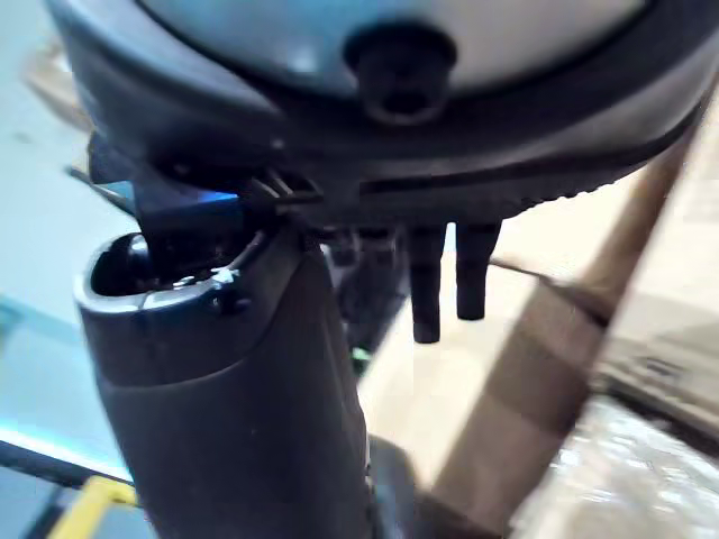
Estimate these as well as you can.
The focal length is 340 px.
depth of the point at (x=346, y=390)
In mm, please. about 78 mm
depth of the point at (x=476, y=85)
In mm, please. about 50 mm
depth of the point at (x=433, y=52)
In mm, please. about 45 mm
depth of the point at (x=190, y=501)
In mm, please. about 64 mm
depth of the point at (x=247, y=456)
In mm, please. about 61 mm
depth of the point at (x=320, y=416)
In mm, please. about 69 mm
